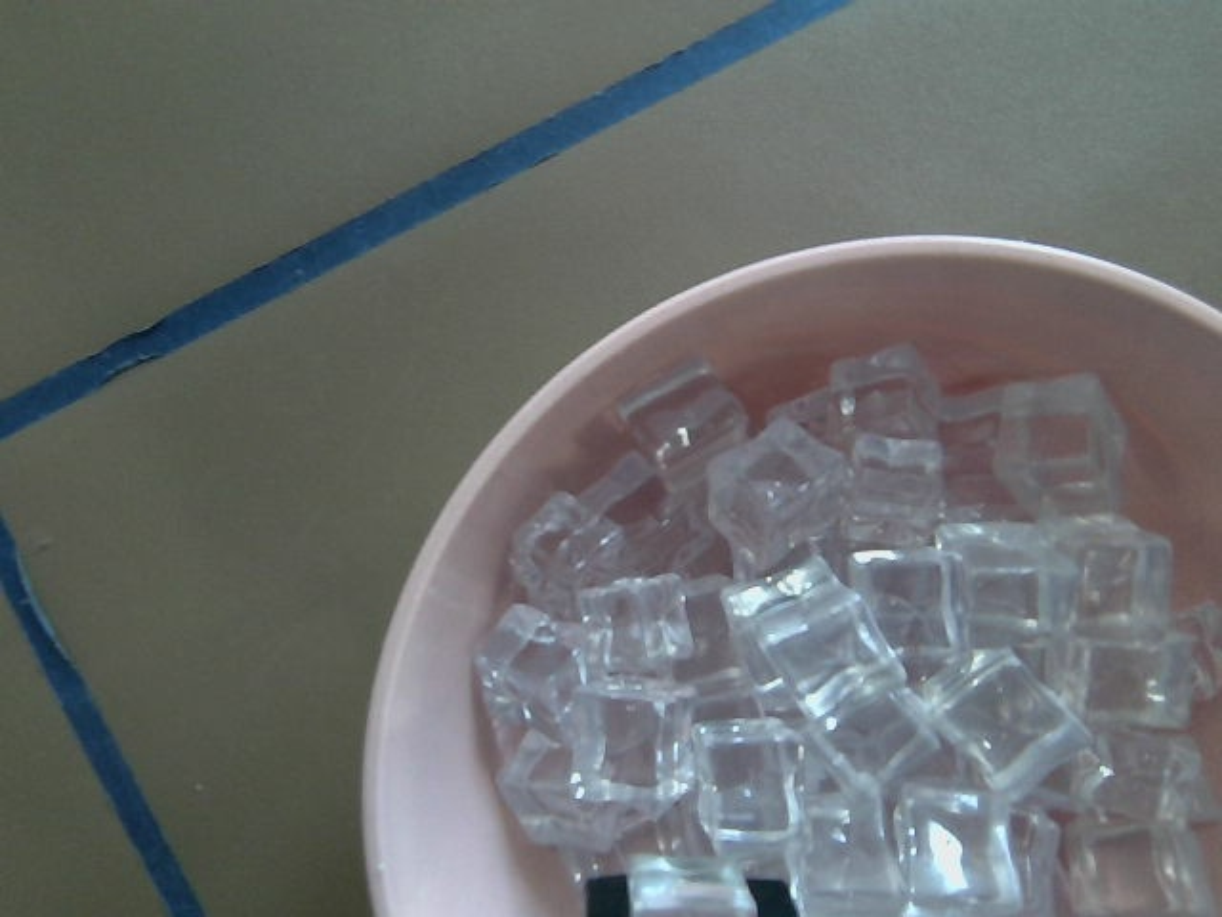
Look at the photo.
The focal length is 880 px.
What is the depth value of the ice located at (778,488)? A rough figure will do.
20 centimeters
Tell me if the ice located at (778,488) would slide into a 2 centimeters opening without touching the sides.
No
